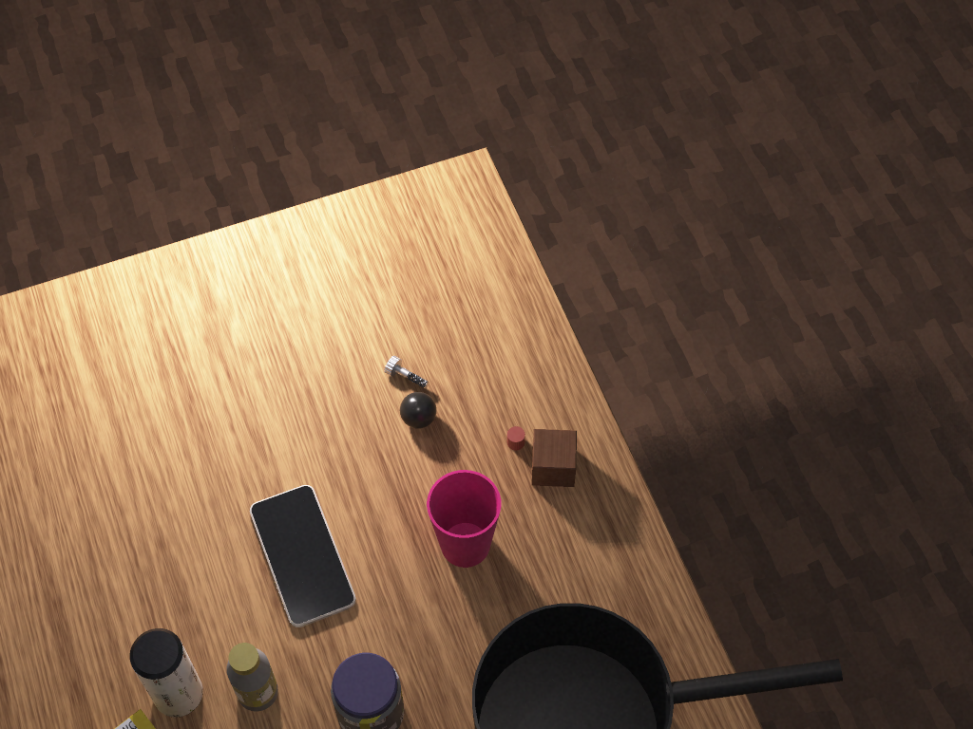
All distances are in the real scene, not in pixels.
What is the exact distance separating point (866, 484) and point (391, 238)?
3.495 feet

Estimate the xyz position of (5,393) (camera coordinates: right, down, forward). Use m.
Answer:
(-0.569, 0.034, 1.871)

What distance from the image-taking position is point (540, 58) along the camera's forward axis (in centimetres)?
309.8

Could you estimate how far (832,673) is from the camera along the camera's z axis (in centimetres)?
155.3

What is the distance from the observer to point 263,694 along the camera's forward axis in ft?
5.394

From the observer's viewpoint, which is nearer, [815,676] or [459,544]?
[815,676]

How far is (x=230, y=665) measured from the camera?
63.40 inches

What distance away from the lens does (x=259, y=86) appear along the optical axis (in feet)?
10.053

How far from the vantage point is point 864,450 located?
105.29 inches

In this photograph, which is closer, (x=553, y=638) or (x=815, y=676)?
(x=815, y=676)

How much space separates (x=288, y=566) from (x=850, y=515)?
1.191 metres

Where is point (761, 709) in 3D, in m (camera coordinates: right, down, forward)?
(0.426, 0.535, 2.454)

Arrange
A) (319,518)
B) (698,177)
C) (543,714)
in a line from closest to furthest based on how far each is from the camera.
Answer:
(543,714)
(319,518)
(698,177)

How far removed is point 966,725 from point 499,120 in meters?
1.379

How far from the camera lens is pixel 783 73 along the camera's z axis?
307.8 centimetres

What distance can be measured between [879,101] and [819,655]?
3.720 ft

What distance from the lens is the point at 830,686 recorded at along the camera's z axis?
2.472 metres
